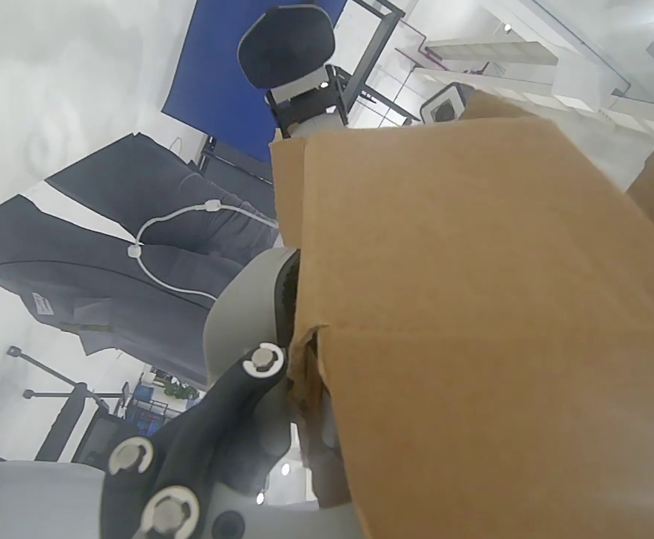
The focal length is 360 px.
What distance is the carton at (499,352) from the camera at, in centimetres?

Its depth is about 6.7 cm.

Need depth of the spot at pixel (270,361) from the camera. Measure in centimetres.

It's roughly 7.7 cm from the lens.

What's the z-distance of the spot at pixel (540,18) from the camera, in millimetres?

Roughly 5092 mm from the viewpoint.

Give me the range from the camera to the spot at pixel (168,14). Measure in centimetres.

Roughly 39.0 cm from the viewpoint.

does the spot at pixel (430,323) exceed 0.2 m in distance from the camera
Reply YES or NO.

NO

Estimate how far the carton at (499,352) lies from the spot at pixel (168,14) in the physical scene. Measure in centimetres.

I get 49.1 cm.

